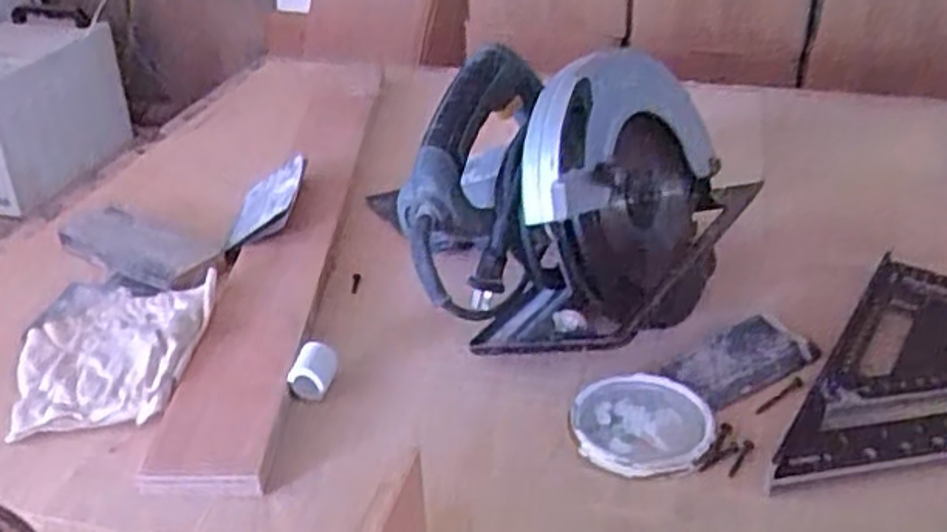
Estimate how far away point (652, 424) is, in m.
0.61
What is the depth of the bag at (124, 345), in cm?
70.5
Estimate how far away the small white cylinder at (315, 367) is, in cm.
66.5
